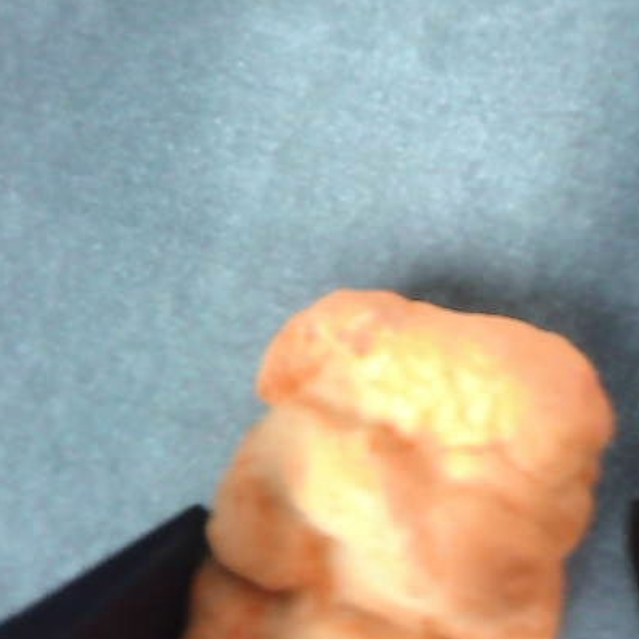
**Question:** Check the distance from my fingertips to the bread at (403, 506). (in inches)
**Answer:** 1.1

